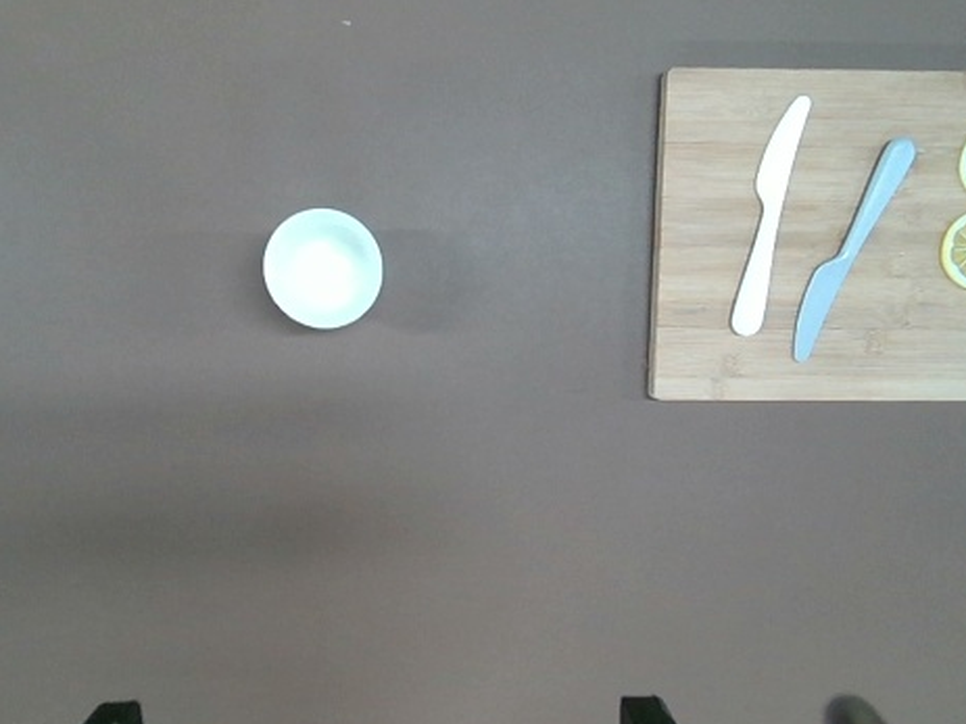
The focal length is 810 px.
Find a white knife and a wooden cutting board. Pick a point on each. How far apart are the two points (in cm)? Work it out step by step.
White knife: pixel (779, 157), depth ≈ 57.5 cm
Wooden cutting board: pixel (910, 334), depth ≈ 60.2 cm
Gap across the image ≈ 16.7 cm
Depth gap = 60.2 − 57.5 = 2.7 cm
Straight-line distance = √(gap across the image² + depth gap²) = √(16.7² + 2.7²) = 16.9 cm
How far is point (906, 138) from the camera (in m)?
0.58
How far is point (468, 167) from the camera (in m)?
0.59
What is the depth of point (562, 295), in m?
0.60
